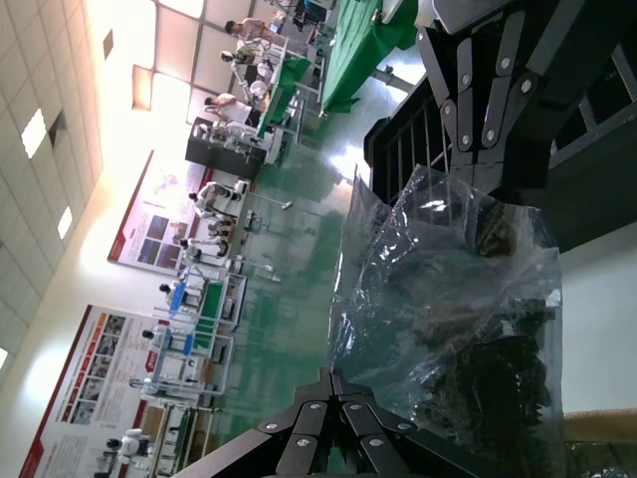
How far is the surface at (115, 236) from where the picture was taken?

About 755.9 centimetres.

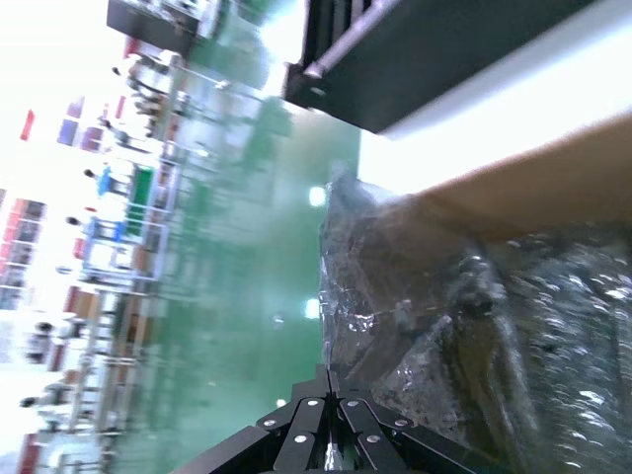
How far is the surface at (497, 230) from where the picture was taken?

About 31.1 centimetres.

